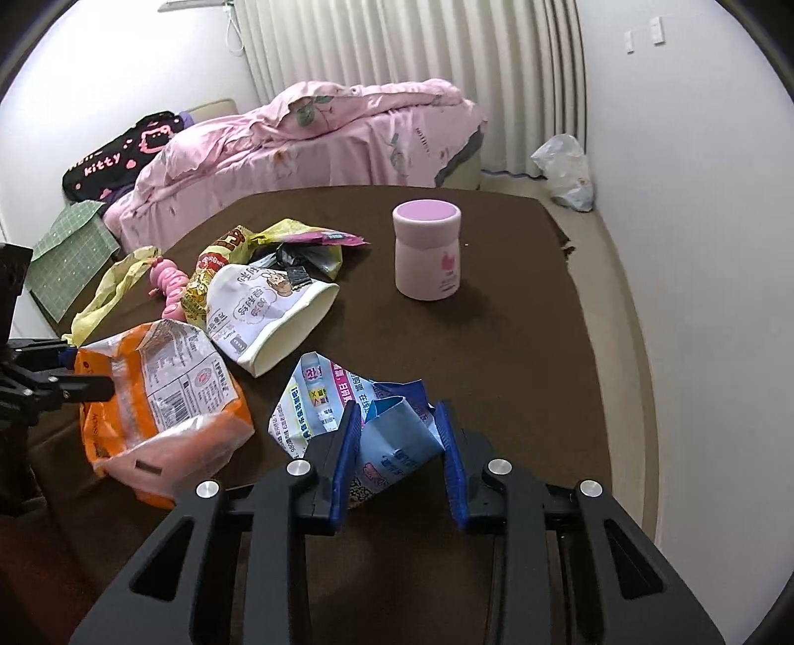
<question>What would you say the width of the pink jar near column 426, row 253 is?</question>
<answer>48 mm</answer>
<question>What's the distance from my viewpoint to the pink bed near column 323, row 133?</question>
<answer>506 mm</answer>
